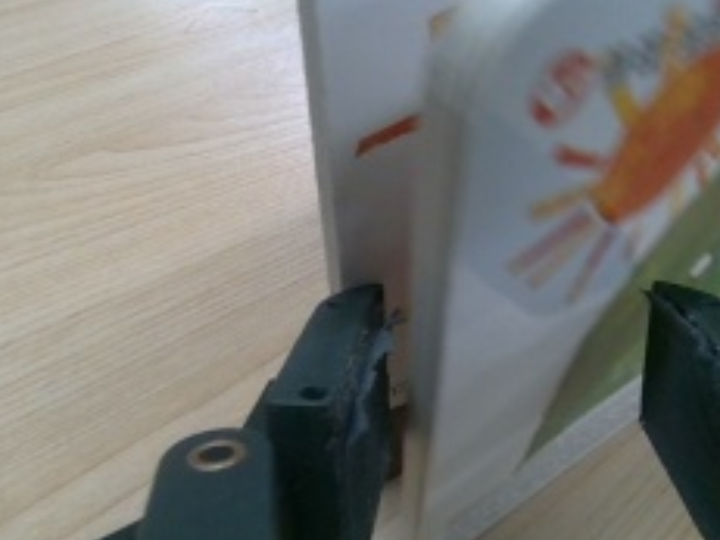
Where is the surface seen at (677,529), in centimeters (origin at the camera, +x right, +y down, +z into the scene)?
(7.4, 6.0, 14.6)

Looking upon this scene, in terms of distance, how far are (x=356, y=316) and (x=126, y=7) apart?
0.817ft

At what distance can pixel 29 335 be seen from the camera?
187 millimetres

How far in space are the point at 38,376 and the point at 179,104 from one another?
113 millimetres

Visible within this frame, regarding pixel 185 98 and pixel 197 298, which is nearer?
pixel 197 298

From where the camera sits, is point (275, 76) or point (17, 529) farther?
point (275, 76)

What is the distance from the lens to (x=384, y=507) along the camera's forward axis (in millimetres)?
154

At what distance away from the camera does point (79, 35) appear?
28.1 cm

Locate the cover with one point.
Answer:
(659, 129)

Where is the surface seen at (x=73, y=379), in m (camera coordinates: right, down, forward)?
(-0.071, 0.028, 0.178)

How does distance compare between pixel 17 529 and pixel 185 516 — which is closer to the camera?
pixel 185 516

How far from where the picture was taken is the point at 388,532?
15.0cm

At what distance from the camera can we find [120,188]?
0.224 meters

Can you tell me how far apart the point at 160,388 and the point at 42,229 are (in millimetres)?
70

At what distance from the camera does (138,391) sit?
17.5 centimetres

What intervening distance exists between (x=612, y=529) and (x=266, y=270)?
0.381 feet

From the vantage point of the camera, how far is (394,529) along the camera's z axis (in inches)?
5.92

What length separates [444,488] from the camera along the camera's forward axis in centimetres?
12.1
